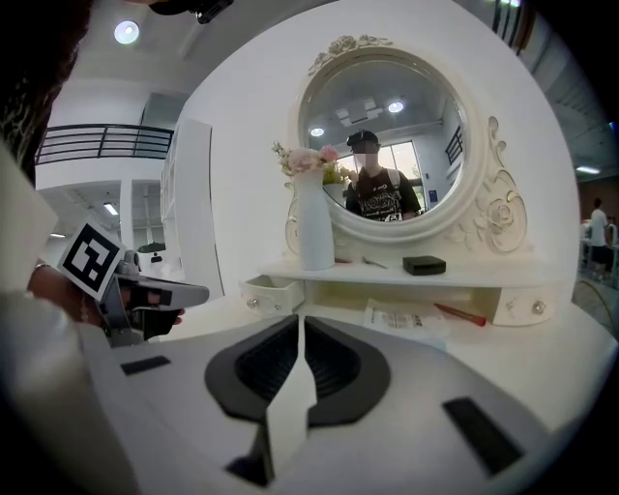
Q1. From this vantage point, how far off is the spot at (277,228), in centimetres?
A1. 53.0

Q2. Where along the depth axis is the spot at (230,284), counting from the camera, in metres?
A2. 0.850

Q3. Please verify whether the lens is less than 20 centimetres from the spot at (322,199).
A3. No

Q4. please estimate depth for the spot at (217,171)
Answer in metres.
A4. 0.800

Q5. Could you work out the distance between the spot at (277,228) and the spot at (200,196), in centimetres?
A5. 71.3

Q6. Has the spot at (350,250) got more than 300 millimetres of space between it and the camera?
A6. Yes

